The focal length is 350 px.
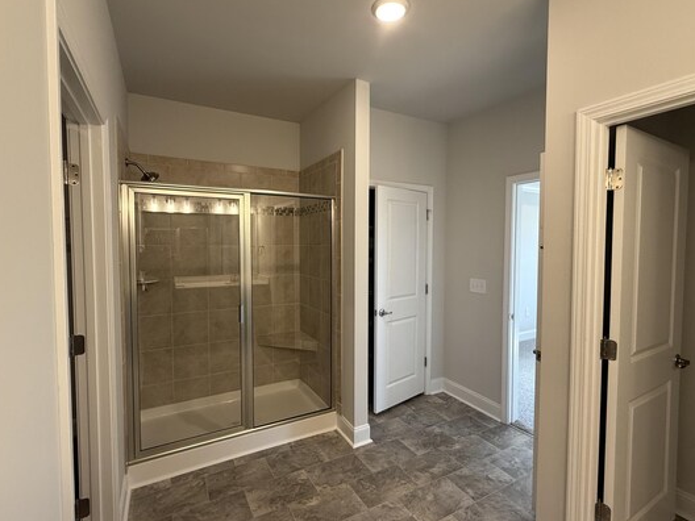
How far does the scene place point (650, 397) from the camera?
5.65 feet

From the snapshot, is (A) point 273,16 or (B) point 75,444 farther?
(A) point 273,16

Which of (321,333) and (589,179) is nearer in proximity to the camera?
(589,179)

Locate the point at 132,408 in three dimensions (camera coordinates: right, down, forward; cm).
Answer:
(-142, 97, 230)

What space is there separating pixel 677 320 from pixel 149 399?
11.8 ft

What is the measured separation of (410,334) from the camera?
3415mm

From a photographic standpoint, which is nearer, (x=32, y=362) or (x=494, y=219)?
(x=32, y=362)

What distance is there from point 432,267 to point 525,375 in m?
1.99

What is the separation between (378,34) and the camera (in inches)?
80.9

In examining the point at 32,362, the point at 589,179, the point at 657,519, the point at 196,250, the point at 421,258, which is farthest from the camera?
the point at 421,258

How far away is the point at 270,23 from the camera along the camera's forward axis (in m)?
1.93

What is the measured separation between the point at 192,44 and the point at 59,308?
1933 millimetres

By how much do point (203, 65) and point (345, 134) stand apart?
42.8 inches

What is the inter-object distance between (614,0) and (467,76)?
1.25 m

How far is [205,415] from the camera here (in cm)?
295

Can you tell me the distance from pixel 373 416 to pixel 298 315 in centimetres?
116

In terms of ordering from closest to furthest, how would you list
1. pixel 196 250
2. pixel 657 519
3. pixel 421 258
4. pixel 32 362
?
pixel 32 362
pixel 657 519
pixel 196 250
pixel 421 258

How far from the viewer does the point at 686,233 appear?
78.4 inches

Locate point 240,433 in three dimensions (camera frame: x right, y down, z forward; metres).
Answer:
(-0.80, 1.29, 2.62)

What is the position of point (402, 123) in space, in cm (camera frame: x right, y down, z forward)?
(52, -132, 337)

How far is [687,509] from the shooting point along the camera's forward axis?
6.60ft

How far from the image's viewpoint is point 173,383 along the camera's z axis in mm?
3038

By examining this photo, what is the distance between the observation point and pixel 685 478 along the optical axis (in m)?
2.04
